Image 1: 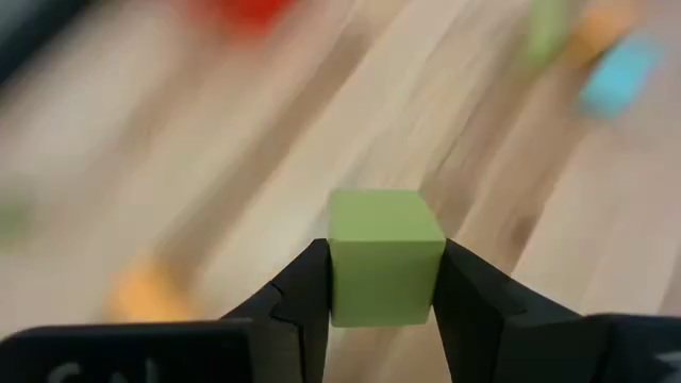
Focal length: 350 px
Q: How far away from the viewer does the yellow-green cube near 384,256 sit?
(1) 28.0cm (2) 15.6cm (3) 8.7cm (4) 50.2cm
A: (3) 8.7cm
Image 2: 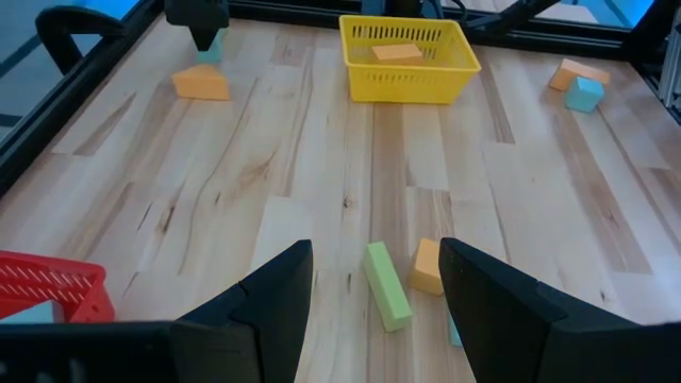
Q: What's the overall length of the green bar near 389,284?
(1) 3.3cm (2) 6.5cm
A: (2) 6.5cm
